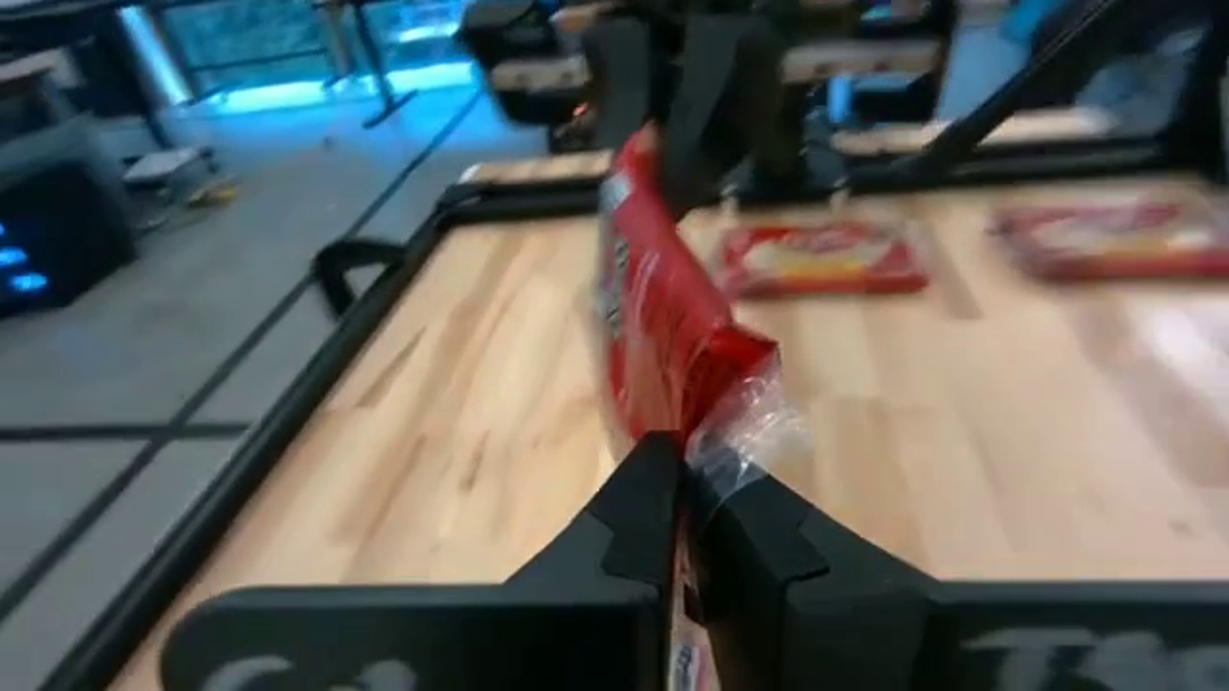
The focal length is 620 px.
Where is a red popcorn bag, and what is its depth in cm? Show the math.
Position in the image: (847, 256)
Edge pixels: (716, 260), (914, 254)
Span in pixels = sqrt((914 - 716)^2 + (260 - 254)^2) = 198 px
Real span ≈ 16.4 cm
Depth = focal length * real span / span in pixels = 620 * 16.4 / 198 = 51.4 cm
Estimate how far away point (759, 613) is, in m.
0.07
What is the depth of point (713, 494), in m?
0.08
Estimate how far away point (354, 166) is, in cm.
352.2
